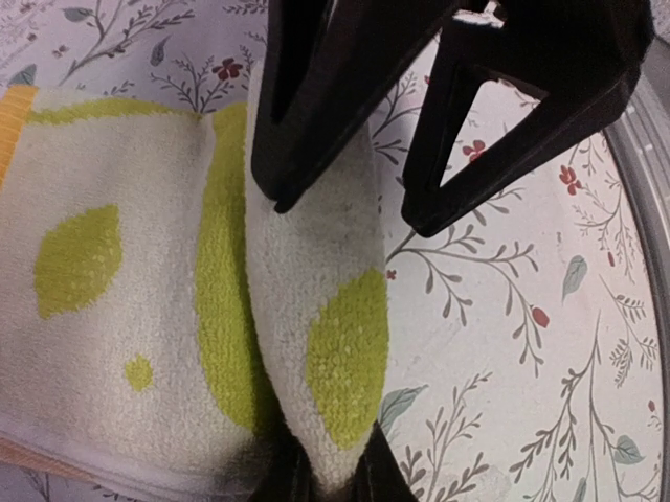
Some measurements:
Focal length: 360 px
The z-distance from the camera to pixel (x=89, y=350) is 3.3 in.
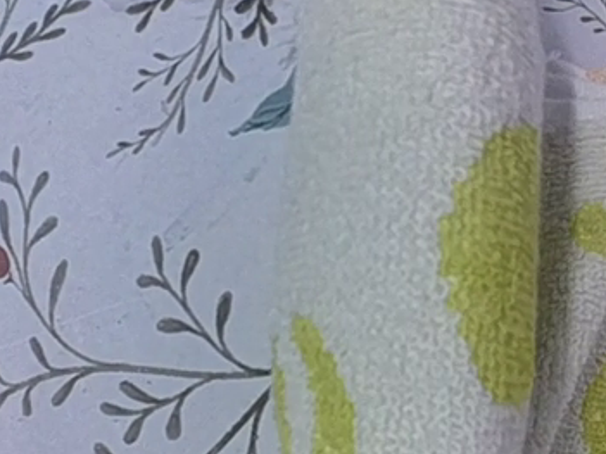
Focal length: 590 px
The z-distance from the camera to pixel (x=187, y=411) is 4.4 in.
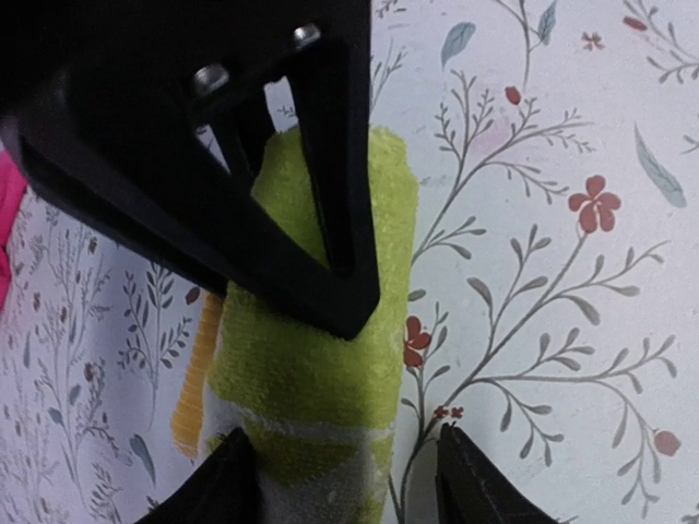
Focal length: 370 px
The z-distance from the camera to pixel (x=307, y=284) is 2.9 in.
